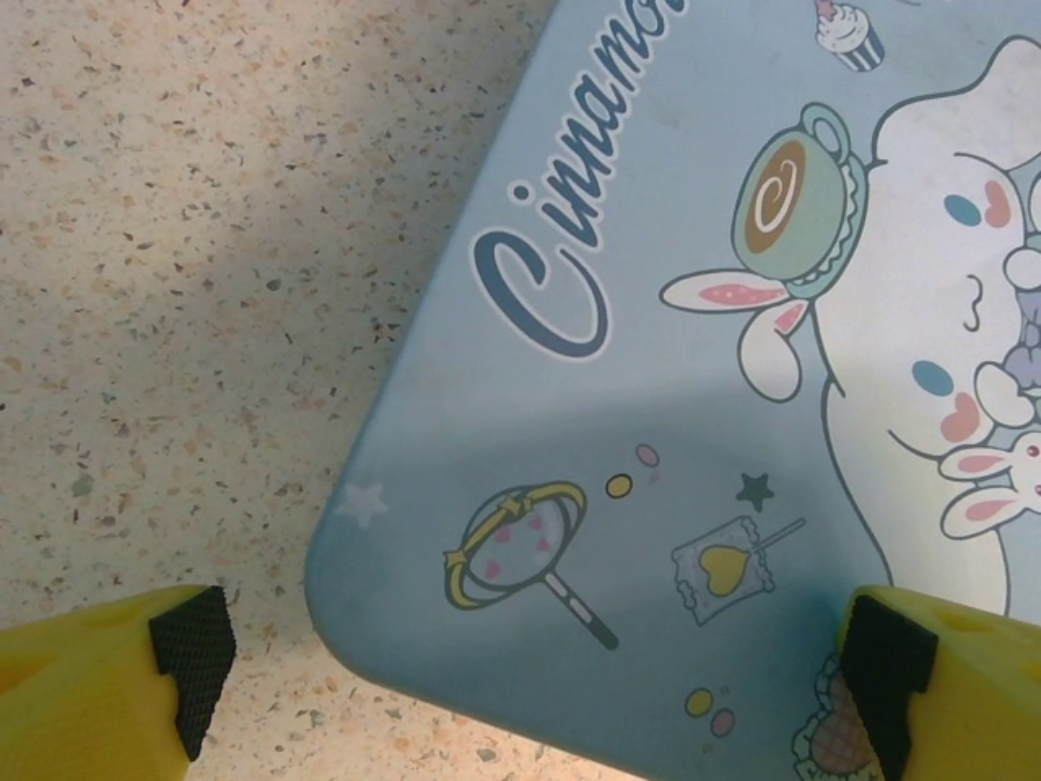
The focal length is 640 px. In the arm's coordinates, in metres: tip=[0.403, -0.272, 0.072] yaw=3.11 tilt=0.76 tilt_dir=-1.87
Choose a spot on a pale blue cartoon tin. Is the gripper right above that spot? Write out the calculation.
Pale blue cartoon tin: pixel (713, 386)
Spot straight below the gripper: (529, 622)
Offset right in the picture ≈ 0.026 m
Offset up in the picture ≈ 0.035 m
Picture right, in the arm's axes = (cos(yaw), sin(yaw)) = (cos(3.11), sin(3.11)) = (-1.000, 0.032)
Picture up, in the arm's axes = (-sin(yaw), cos(yaw)) = (-0.032, -1.000)
Move = offset right × picture right + offset up × picture up = 0.026 × (-1.000, 0.032) + 0.035 × (-0.032, -1.000) = (-0.027, -0.034) m
Target = tip + move = (0.403, -0.272) + (-0.027, -0.034) = (0.376, -0.306) m
Length of the move = √((-0.027)² + (-0.034)²) = 0.043 m
Lined up (within 0.02 m)? 0.043 ≥ 0.02, so no
